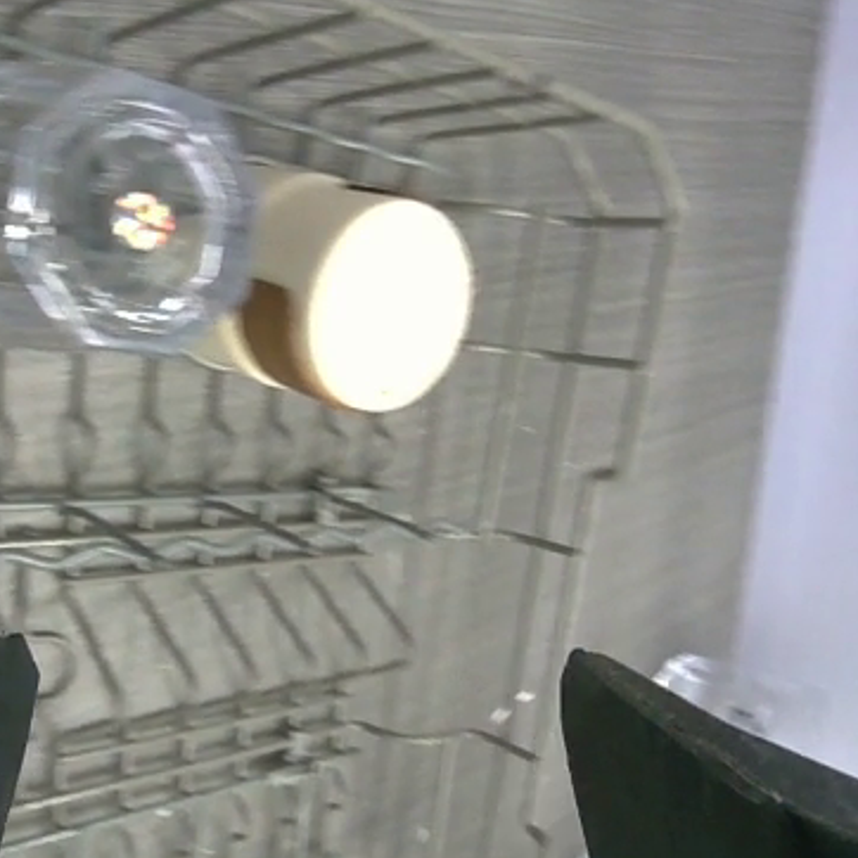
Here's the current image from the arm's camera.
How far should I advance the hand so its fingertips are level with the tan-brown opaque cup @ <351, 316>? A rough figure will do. Around 0.14 metres.
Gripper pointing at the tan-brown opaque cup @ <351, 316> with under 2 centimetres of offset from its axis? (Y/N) N.
